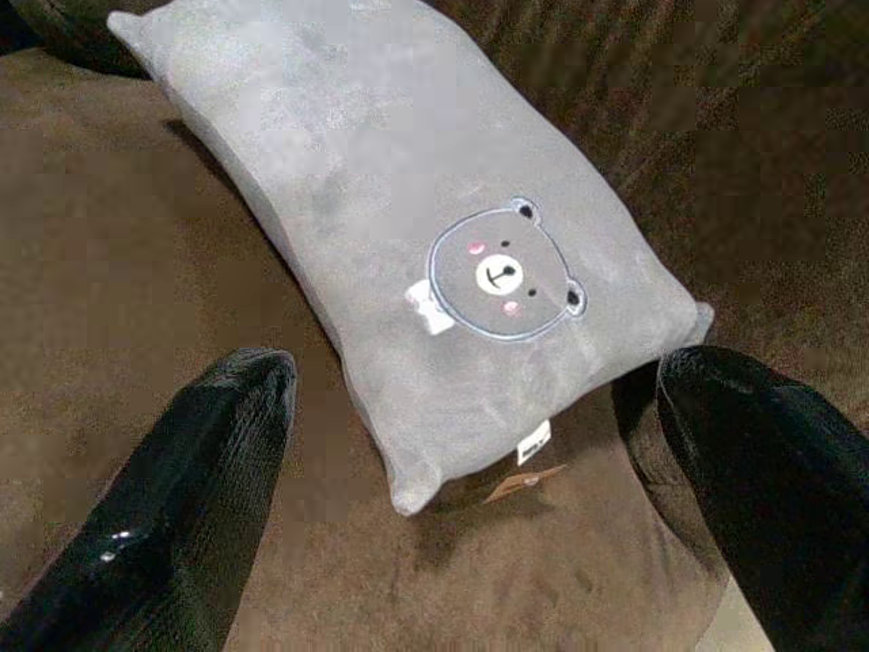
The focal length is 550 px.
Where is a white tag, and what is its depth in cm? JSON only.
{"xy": [541, 435], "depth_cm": 27.0}
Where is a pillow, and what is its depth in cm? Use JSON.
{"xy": [484, 284], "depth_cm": 26.2}
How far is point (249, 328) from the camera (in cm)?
36.4
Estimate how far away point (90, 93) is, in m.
0.50
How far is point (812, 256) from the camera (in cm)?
32.7
